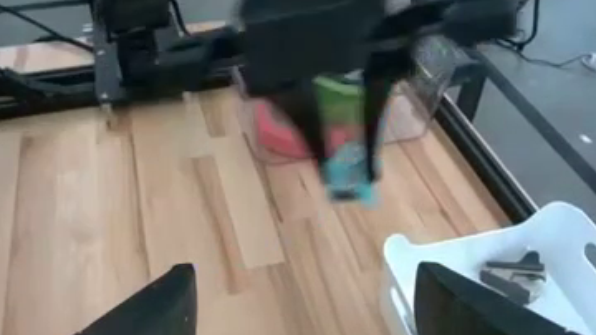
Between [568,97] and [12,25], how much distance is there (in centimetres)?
242.8

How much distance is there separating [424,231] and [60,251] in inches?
15.07

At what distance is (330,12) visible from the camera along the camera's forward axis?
0.21m

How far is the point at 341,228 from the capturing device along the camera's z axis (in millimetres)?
579

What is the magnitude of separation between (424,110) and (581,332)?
0.986ft

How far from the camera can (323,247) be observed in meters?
0.56

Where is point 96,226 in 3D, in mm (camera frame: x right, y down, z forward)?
(-217, 63, 561)

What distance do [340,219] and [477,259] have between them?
144 mm

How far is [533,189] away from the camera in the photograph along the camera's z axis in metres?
1.84

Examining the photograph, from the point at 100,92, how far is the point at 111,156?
10.9 centimetres

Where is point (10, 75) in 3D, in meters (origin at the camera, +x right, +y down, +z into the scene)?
(-0.363, -0.116, 0.657)

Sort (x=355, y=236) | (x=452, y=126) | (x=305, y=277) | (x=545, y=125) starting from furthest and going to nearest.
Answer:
(x=545, y=125)
(x=452, y=126)
(x=355, y=236)
(x=305, y=277)

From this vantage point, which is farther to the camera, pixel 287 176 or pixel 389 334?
pixel 287 176

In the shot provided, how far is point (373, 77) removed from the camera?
28.1 centimetres

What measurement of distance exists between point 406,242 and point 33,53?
24.87 inches

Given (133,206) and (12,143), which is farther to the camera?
(12,143)

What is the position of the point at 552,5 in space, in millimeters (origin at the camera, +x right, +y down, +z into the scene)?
(1263, -803, 2807)

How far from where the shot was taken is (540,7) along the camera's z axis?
279.6 centimetres

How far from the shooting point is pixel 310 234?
568mm

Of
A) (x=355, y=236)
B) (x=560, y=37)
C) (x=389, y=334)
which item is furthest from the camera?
(x=560, y=37)

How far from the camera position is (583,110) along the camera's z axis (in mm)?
2186

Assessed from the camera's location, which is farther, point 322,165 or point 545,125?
point 545,125

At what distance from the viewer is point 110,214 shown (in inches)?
22.59
